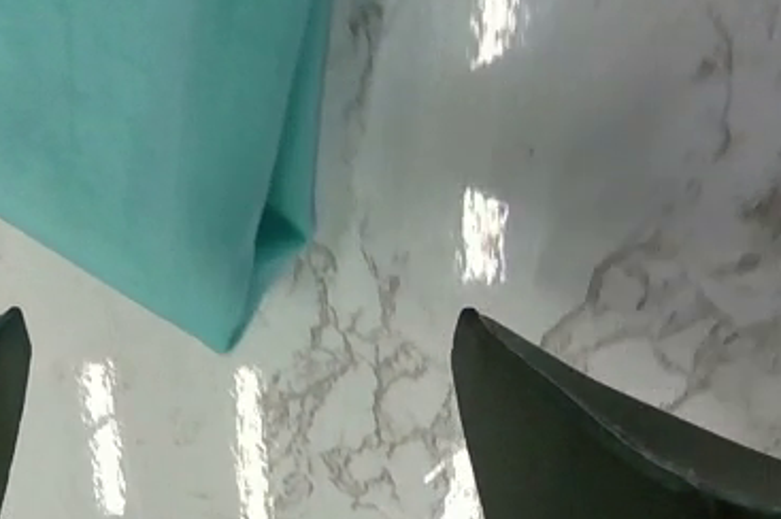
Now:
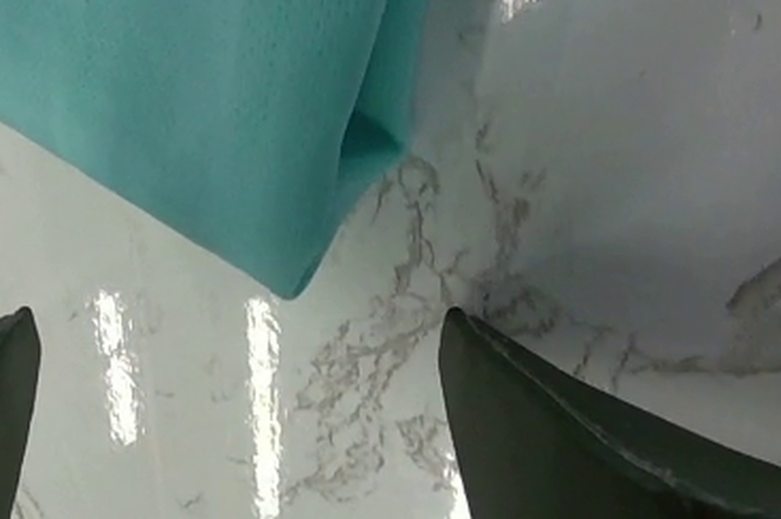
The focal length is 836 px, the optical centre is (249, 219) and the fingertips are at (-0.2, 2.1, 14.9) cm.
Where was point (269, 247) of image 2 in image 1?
[204, 312]
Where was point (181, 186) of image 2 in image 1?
[139, 267]
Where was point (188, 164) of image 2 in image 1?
[144, 250]
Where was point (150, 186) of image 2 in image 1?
[116, 267]
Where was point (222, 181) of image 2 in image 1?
[168, 261]
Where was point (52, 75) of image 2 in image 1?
[40, 184]
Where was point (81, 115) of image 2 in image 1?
[64, 214]
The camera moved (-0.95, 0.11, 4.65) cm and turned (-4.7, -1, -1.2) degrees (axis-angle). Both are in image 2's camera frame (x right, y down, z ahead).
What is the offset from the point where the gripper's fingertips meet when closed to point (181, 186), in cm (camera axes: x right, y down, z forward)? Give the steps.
Match in image 1: (139, 267)
Lens distortion: small, but there's too little parallax to triangulate reliably
Depth by eye ≈ 15.6 cm
Right of the camera = (x - centre x) × depth / focal length = (181 - 249) × 15.6 / 836 = -1.3 cm
Down from the camera = (y - centre y) × depth / focal length = (186 - 219) × 15.6 / 836 = -0.6 cm
Offset = (right, down, depth) - fingertips = (-1.3, -0.6, 15.6) - (-0.2, 2.1, 14.9) = (-1.1, -2.7, 0.7) cm
Would the fingertips close on that exact spot? no
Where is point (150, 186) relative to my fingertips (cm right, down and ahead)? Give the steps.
Match in image 1: (116, 267)
Lens distortion: small, but there's too little parallax to triangulate reliably
Depth by eye ≈ 16.2 cm
Right of the camera = (x - centre x) × depth / focal length = (150 - 249) × 16.2 / 836 = -1.9 cm
Down from the camera = (y - centre y) × depth / focal length = (186 - 219) × 16.2 / 836 = -0.6 cm
Offset = (right, down, depth) - fingertips = (-1.9, -0.6, 16.2) - (-0.2, 2.1, 14.9) = (-1.7, -2.7, 1.3) cm
Would the fingertips close on that exact spot? no
